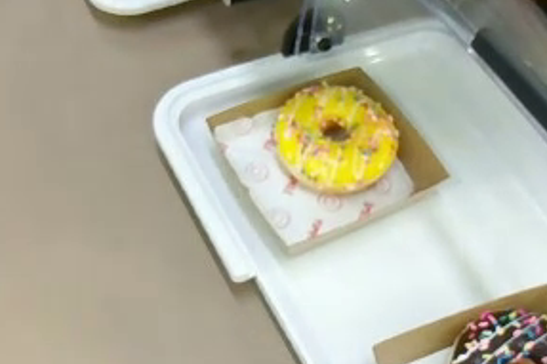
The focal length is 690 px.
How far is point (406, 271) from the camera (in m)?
0.493
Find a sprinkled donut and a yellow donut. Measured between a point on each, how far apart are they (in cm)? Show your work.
Sprinkled donut: pixel (515, 355), depth ≈ 42.6 cm
Yellow donut: pixel (338, 140), depth ≈ 51.8 cm
Gap across the image ≈ 18.6 cm
Depth gap = 51.8 − 42.6 = 9.2 cm
Distance = √(gap across the image² + depth gap²) = √(18.6² + 9.2²) = 20.8 cm
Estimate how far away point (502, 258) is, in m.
0.510
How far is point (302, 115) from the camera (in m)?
0.522
